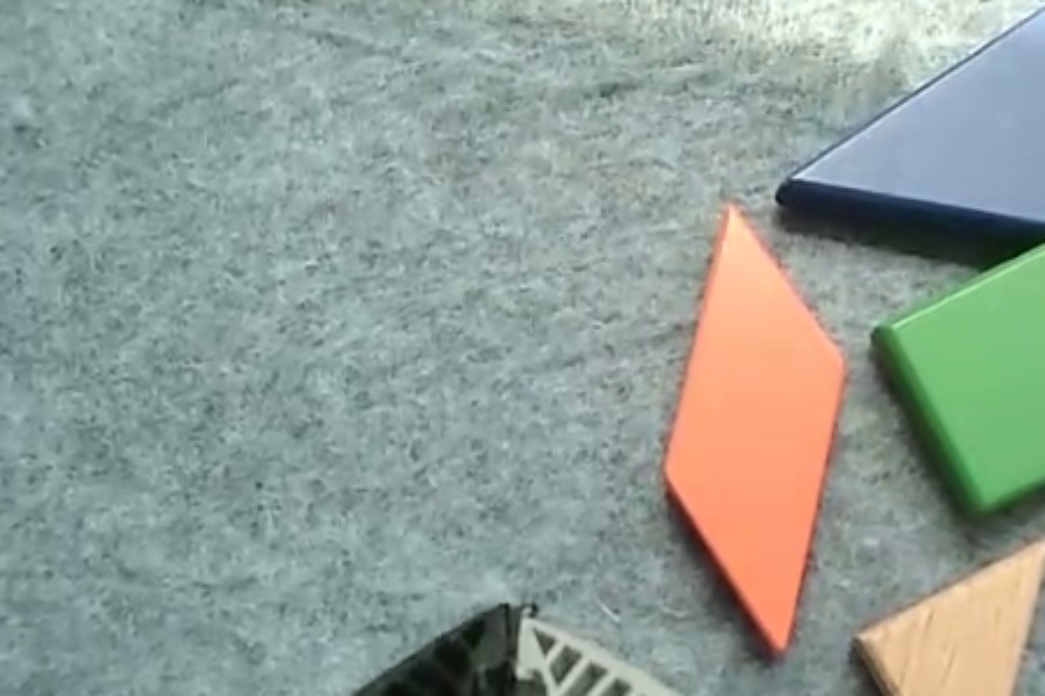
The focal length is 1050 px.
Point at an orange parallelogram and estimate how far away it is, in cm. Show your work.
Position in the image: (755, 421)
Edges: (673, 414), (832, 448)
Size in pixels = √((832 − 673)² + (448 − 414)²) = 163 px
True size ≈ 2.6 cm
Depth = focal length × true size / size in pixels = 1050 × 2.6 / 163 = 16.7 cm
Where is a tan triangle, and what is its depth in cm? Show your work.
Position in the image: (962, 657)
Edges: (855, 648), (1013, 687)
Size in pixels = √((1013 − 855)² + (687 − 648)²) = 163 px
True size ≈ 2.4 cm
Depth = focal length × true size / size in pixels = 1050 × 2.4 / 163 = 15.5 cm
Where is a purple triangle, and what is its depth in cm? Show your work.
Position in the image: (969, 126)
Edges: (929, 79), (1039, 243)
Size in pixels = √((1039 − 929)² + (243 − 79)²) = 197 px
True size ≈ 3.3 cm
Depth = focal length × true size / size in pixels = 1050 × 3.3 / 197 = 17.6 cm
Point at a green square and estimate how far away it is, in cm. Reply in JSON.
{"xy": [1022, 372], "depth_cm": 17.0}
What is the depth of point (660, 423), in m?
0.18
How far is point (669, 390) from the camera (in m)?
0.18
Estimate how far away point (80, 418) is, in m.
0.19
